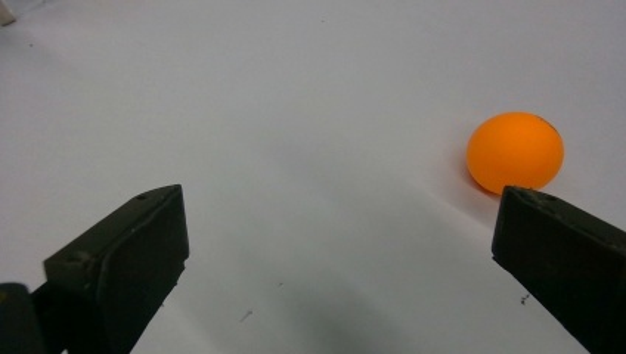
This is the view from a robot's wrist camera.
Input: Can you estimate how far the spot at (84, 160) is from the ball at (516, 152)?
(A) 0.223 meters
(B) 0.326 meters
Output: A
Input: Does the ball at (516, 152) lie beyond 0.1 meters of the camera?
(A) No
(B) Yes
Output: B
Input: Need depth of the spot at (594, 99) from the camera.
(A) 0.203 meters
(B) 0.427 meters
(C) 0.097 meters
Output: A
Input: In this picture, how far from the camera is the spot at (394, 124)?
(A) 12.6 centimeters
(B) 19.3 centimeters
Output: B
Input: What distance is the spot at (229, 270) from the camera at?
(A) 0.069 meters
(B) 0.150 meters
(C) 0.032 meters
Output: B
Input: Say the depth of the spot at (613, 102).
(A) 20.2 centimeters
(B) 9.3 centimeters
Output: A
